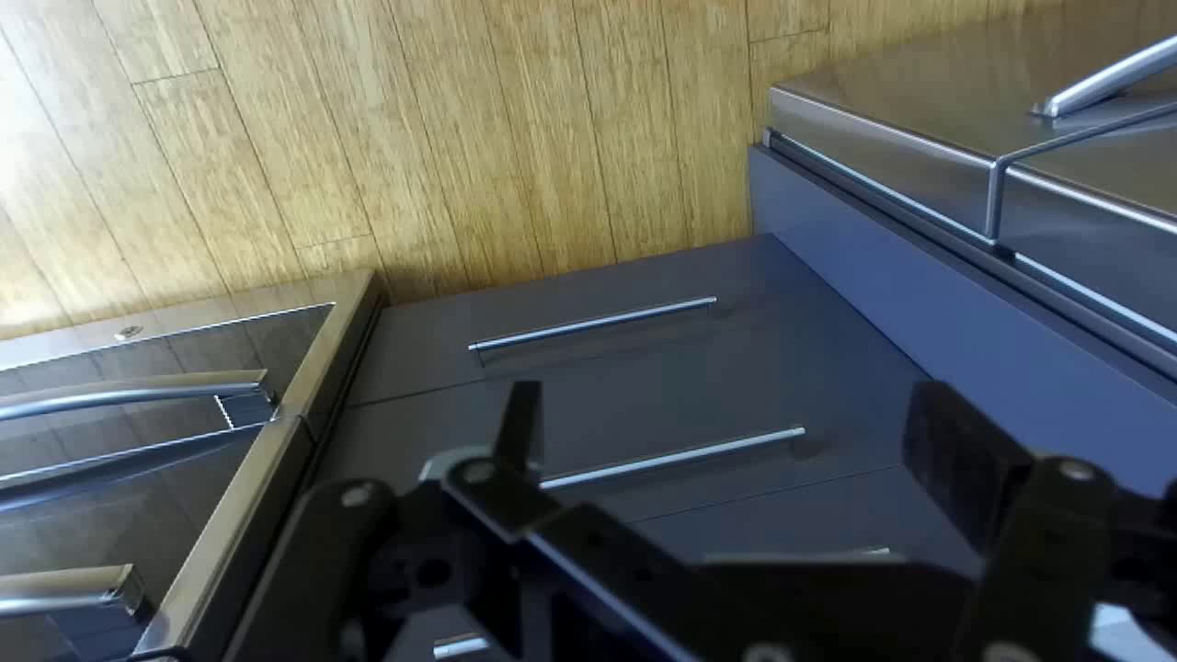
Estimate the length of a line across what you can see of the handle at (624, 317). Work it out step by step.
Physical span: about 34.3 cm
Edge pixels: (468, 348), (717, 299)
Span in the image = sqrt((717 - 468)^2 + (348 - 299)^2) = 254 px
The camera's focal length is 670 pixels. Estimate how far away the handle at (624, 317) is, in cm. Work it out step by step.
Distance from the camera = focal length * physical span / span in the image = 670 * 34.3 / 254 = 90.5 cm
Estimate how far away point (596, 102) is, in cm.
111.3
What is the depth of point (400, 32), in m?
1.033
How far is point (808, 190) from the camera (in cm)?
95.1
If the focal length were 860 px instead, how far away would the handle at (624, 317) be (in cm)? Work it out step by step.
Distance from the camera = focal length * physical span / span in the image = 860 * 34.3 / 254 = 116.1 cm
